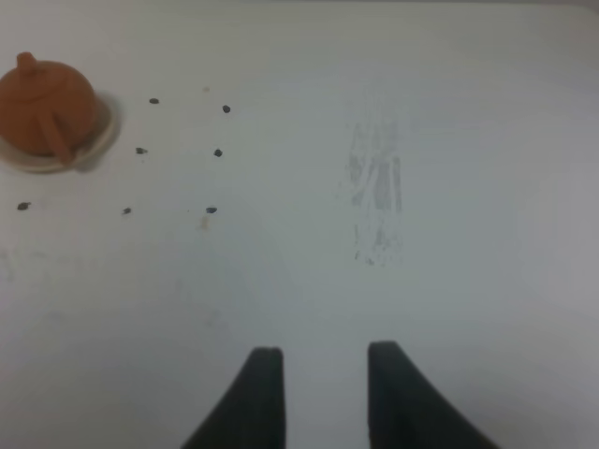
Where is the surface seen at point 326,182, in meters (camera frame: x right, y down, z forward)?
(0.021, -0.038, 0.499)

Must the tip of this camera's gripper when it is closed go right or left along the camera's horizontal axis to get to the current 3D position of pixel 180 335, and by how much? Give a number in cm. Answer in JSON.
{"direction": "left", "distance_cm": 8.9}

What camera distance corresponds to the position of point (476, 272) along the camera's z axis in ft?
1.45

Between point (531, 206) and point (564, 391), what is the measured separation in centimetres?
42.0

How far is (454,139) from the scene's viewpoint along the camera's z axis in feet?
1.75

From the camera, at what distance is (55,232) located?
0.46 metres

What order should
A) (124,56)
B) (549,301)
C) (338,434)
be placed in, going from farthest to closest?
(124,56) → (549,301) → (338,434)

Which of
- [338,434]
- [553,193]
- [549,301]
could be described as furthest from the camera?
[553,193]

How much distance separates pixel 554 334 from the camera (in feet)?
1.34

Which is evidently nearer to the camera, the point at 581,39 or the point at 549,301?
the point at 549,301

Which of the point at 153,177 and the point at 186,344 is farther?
the point at 153,177

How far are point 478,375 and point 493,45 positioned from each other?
0.39 meters

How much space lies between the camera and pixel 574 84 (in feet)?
1.91

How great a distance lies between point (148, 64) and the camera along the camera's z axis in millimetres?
602

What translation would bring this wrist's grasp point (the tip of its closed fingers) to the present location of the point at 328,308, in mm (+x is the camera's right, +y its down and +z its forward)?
(17, 31, 301)

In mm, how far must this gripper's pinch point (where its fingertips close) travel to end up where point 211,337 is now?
298

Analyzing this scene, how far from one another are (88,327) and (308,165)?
8.96 inches

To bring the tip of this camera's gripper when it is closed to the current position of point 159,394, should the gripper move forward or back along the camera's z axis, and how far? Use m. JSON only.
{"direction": "forward", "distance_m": 0.260}

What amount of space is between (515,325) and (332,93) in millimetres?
289

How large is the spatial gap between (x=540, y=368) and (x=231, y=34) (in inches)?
23.60

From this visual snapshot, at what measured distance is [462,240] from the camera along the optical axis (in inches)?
18.10

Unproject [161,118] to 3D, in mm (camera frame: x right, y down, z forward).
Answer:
(-135, -103, 548)

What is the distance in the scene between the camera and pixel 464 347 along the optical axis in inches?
15.80

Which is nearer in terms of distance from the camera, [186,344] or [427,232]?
[186,344]

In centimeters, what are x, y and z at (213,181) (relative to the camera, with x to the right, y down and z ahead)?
(-7.7, -4.0, 50.0)

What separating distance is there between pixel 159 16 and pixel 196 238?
0.33 meters

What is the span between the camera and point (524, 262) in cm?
44.7
